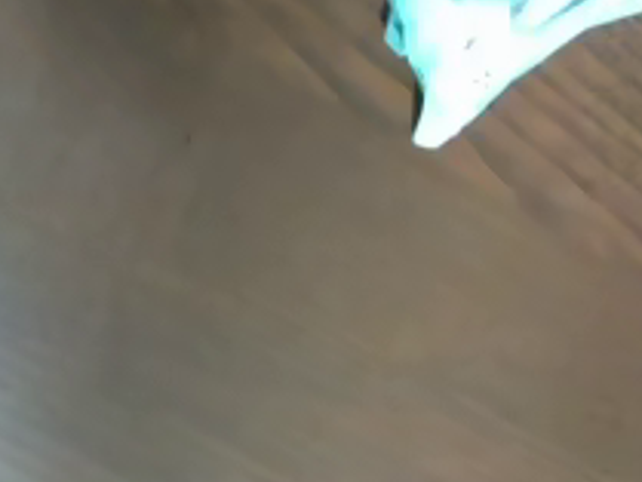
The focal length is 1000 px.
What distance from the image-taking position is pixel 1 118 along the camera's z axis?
338 millimetres

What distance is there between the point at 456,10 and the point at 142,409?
0.183m

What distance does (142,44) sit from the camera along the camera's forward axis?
0.353m

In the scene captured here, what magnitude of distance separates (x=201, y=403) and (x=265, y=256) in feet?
0.195

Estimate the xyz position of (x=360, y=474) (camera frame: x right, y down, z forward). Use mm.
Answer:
(14, 89, 396)

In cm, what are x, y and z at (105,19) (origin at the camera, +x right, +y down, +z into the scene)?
(-7.8, -8.0, 34.8)

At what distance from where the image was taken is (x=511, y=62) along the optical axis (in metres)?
0.377

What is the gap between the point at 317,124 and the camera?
14.93 inches

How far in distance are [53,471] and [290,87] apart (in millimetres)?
164

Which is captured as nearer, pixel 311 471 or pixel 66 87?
pixel 66 87

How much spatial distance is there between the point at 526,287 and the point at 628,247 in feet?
0.162

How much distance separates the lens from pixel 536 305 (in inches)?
16.45

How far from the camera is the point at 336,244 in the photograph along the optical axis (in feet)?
1.265

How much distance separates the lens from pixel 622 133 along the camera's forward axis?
0.426 meters

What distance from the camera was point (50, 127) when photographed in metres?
0.344

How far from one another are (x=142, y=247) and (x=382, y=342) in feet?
0.332

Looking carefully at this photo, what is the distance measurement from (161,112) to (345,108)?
72 millimetres

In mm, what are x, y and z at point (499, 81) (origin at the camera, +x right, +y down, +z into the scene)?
(65, -60, 379)

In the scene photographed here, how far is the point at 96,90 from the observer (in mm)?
349
